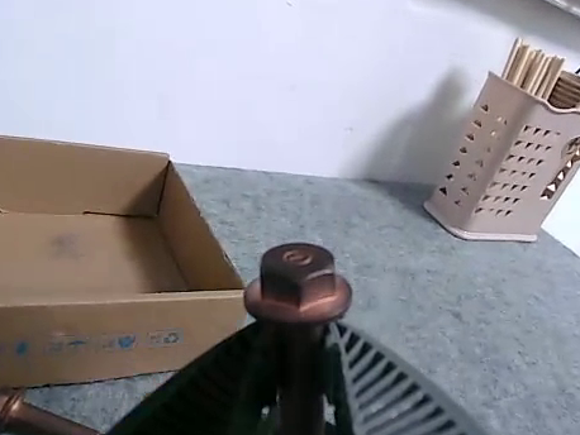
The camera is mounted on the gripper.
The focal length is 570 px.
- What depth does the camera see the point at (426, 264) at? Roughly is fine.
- Somewhere near 0.51 m.
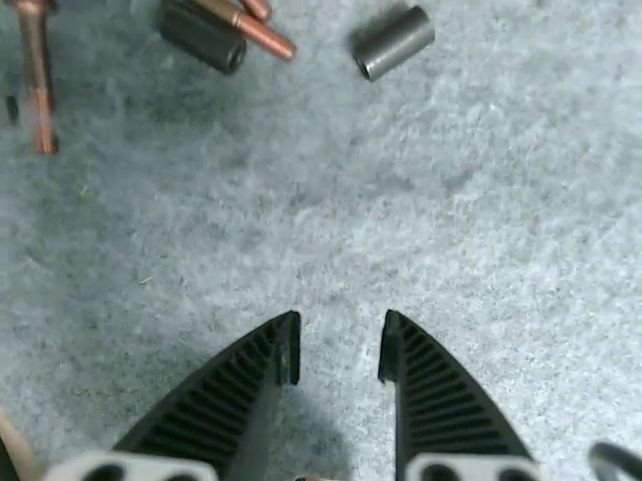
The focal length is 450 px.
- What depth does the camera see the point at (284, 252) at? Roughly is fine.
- Somewhere near 0.22 m.
